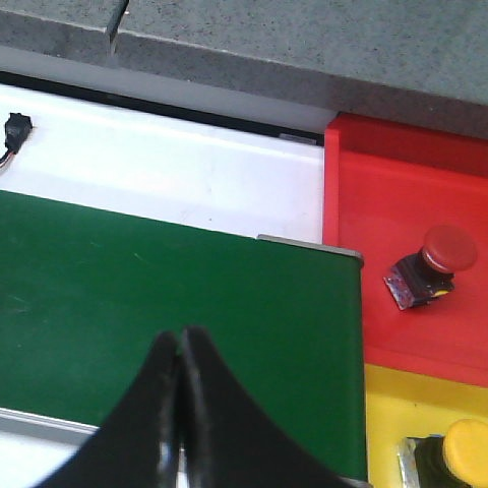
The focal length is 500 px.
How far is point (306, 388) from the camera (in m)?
0.310
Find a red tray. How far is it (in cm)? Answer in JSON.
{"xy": [399, 180], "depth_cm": 50.1}
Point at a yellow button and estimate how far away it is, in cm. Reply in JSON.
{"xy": [474, 447], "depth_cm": 29.2}
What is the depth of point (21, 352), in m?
0.306
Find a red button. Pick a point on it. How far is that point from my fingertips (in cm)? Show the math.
Where the fingertips would meet: at (188, 369), depth ≈ 11.7 cm
Red button: at (448, 248), depth ≈ 36.7 cm
Forward = object depth - fingertip depth = 36.7 - 11.7 = 25.0 cm
Right of the fingertips ≈ 19.6 cm
Down from the fingertips ≈ -2.0 cm
Straight-line distance = √(forward² + right² + down²) = √(25.0² + 19.6² + (-2.0)²) = 31.8 cm
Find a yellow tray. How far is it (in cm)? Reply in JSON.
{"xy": [408, 404], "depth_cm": 37.8}
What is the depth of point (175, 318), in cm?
32.7
